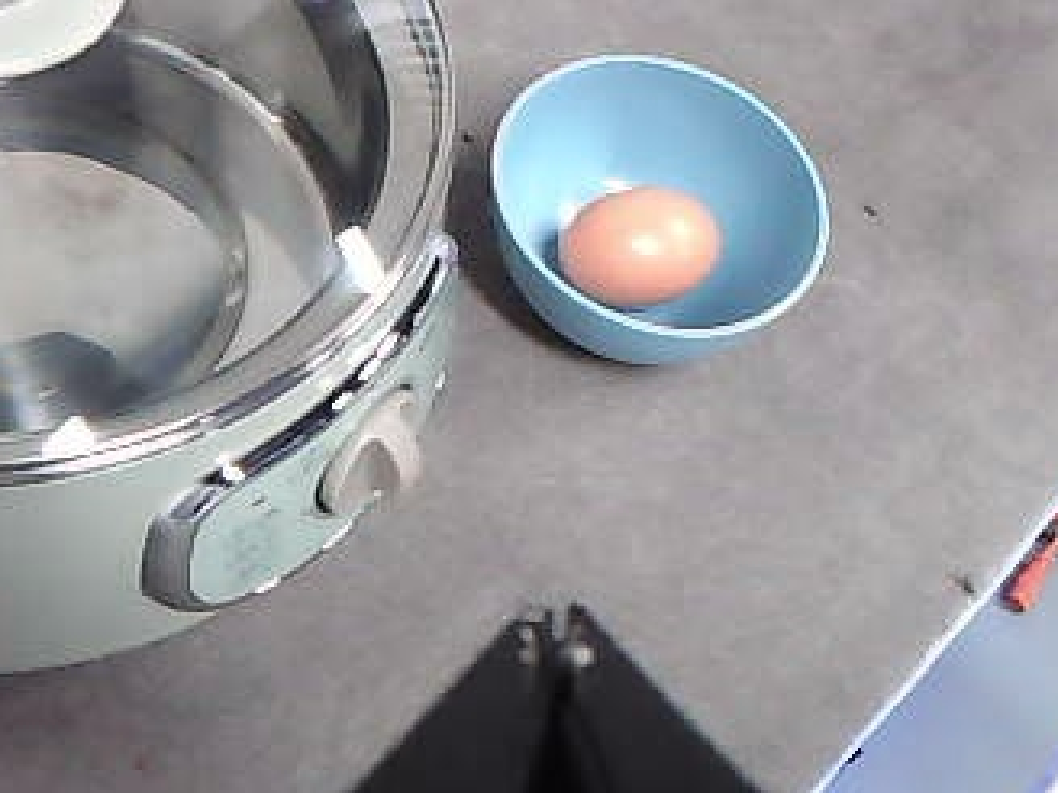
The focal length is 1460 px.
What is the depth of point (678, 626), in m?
0.48
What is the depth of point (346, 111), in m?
0.45
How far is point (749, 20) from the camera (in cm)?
63.5
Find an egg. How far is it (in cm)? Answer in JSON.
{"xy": [640, 246], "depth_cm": 50.5}
